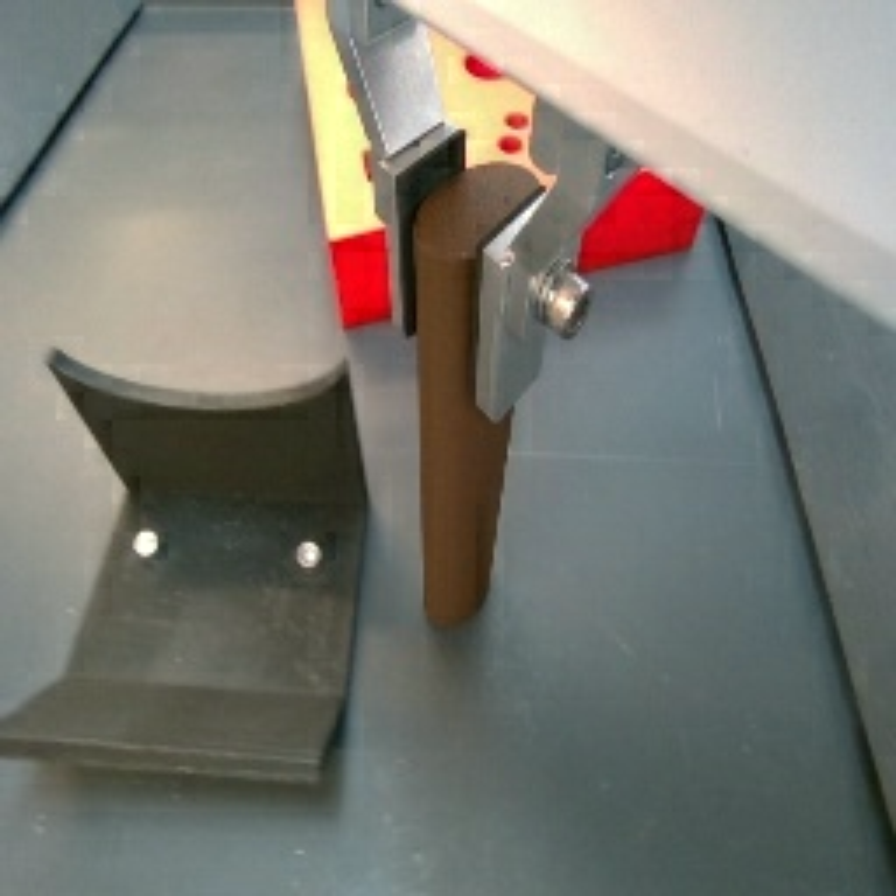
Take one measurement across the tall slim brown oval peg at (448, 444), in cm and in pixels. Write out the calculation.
Real size ≈ 14.7 cm
Edges: (429, 616), (480, 168)
Size in pixels = sqrt((480 - 429)^2 + (616 - 168)^2) = 451 px
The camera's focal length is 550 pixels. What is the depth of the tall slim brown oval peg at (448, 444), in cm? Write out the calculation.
Distance from the camera = focal length * real size / size in pixels = 550 * 14.7 / 451 = 17.9 cm
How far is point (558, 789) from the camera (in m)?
0.210
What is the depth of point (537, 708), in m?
0.224
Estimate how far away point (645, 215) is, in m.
0.326
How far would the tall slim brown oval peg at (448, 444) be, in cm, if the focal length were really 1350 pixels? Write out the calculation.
Distance from the camera = focal length * real size / size in pixels = 1350 * 14.7 / 451 = 44.0 cm
